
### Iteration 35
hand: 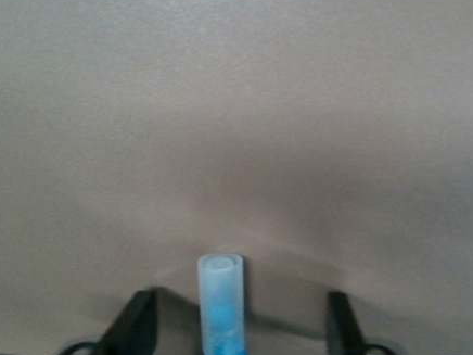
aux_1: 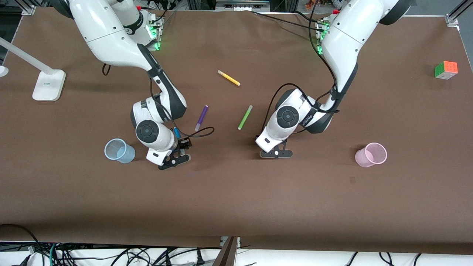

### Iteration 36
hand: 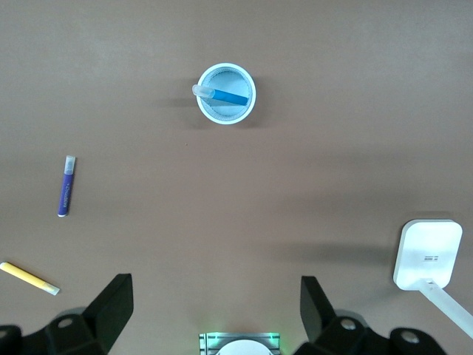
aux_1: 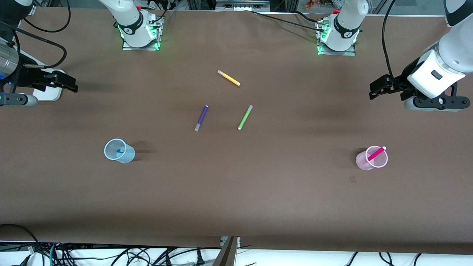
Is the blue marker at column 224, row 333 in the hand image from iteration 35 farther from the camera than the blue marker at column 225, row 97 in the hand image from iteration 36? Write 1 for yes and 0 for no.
0
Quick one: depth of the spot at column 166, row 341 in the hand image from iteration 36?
~0.691 meters
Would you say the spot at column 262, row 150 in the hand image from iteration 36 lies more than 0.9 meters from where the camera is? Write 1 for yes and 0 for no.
0
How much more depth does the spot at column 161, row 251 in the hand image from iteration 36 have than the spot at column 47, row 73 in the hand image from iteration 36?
~0.106 meters
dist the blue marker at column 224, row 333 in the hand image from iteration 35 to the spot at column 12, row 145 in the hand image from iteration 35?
~0.100 meters
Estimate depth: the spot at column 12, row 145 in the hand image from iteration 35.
~0.154 meters
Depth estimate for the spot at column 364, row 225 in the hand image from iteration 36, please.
~0.601 meters
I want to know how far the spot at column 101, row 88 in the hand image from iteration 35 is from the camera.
~0.145 meters
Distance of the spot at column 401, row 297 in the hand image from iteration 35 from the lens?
~0.146 meters
